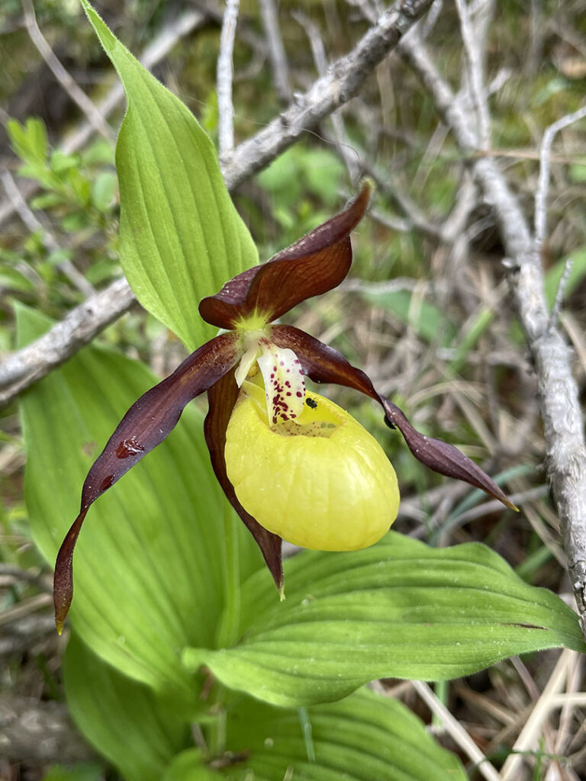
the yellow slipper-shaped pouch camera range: 13.3cm
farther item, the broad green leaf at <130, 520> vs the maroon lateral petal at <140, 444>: The broad green leaf
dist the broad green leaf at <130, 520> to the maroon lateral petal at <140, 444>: 3.5cm
